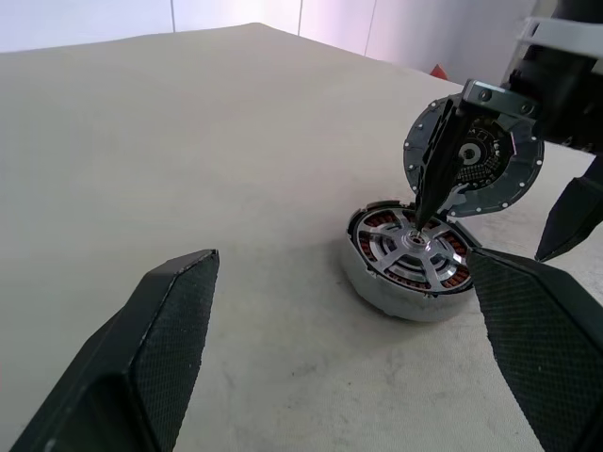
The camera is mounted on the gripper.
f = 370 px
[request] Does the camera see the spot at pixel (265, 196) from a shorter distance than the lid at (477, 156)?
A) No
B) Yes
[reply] A
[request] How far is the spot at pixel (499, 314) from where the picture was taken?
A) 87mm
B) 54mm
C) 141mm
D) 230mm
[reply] A
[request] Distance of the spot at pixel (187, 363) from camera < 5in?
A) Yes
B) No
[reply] A
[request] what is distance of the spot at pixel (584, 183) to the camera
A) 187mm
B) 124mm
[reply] A
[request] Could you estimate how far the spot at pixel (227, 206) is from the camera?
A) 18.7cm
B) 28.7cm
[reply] B
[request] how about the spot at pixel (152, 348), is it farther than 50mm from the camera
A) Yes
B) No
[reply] A
